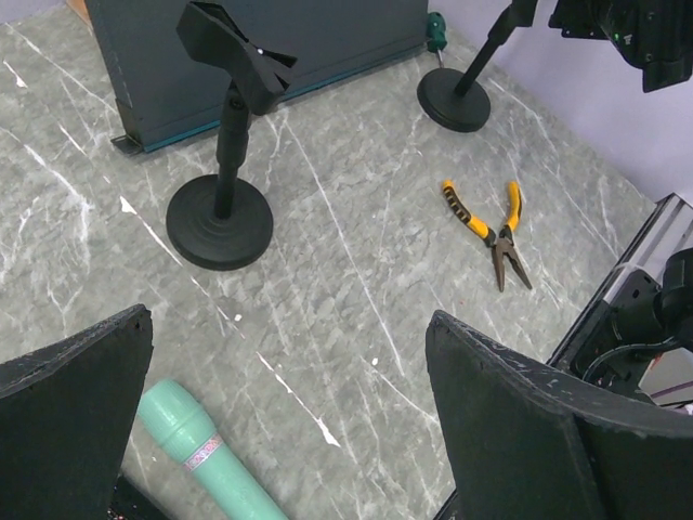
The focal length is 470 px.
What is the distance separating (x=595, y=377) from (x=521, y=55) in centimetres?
51.6

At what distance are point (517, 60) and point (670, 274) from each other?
44.0 cm

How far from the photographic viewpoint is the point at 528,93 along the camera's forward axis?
75.5cm

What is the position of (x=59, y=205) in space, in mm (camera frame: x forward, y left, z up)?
(436, 283, 54)

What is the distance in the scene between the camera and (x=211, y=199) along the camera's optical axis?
470 mm

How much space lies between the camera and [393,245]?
541 mm

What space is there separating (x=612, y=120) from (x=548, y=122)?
0.097 metres

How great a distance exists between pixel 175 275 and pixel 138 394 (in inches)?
12.97

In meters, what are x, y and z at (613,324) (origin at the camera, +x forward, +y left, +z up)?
(0.571, -0.311, -0.076)

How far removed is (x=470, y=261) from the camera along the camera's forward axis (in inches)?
22.29

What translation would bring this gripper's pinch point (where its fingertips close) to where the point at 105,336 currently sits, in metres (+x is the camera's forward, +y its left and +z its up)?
(-0.039, 0.040, 0.000)

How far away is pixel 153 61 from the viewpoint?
1.416ft

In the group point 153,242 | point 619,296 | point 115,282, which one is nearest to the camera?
point 115,282

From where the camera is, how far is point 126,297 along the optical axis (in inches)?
16.49

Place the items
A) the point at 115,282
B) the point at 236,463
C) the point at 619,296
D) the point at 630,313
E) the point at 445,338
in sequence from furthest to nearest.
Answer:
1. the point at 619,296
2. the point at 630,313
3. the point at 115,282
4. the point at 236,463
5. the point at 445,338

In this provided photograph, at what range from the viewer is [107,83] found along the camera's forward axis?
516 millimetres

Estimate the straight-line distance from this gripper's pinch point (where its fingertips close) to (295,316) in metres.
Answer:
0.320

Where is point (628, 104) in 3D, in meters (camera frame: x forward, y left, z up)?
(0.716, -0.411, 0.227)

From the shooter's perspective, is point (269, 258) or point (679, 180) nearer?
point (269, 258)

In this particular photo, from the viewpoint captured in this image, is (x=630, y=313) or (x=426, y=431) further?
(x=630, y=313)

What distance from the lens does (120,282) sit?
0.423m

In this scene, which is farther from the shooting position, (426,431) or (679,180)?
(679,180)

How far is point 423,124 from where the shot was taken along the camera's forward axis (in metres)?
0.649

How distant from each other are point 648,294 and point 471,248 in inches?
9.50

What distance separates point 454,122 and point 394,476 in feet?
1.497

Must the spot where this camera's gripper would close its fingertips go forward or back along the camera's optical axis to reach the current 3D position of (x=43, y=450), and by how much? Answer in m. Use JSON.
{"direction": "back", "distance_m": 0.065}

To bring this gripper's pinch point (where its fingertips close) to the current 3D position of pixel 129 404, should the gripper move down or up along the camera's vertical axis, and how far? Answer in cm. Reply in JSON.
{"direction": "down", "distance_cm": 2.2}
